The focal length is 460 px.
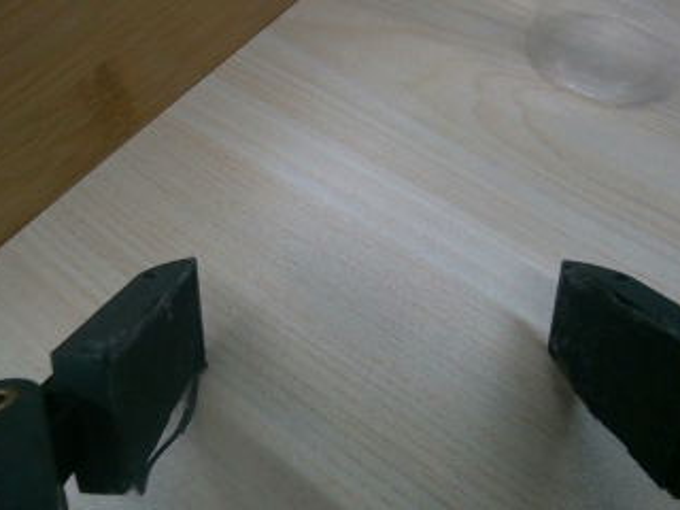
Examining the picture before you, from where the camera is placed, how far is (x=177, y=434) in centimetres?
9.4

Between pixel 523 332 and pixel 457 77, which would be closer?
pixel 523 332

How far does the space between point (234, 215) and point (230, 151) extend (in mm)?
22

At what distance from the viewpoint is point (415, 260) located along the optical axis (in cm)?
11.6

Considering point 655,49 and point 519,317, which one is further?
point 655,49

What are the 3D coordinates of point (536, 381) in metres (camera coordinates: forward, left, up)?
(0.102, -0.043, -0.028)

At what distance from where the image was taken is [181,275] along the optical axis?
8.1cm

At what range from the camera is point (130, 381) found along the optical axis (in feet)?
0.201

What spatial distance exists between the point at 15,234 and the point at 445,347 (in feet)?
0.364

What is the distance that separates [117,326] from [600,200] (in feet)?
0.399

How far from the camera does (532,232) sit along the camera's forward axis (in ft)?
0.395

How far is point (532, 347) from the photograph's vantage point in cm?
10.5

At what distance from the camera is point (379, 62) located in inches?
5.95

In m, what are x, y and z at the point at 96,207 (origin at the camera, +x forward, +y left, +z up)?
(0.122, 0.065, 0.013)

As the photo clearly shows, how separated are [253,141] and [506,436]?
0.100 m

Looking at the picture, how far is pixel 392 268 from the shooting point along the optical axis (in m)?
0.115

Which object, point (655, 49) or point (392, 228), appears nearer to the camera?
point (392, 228)

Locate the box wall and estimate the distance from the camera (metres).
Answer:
(22, 117), 0.104 metres
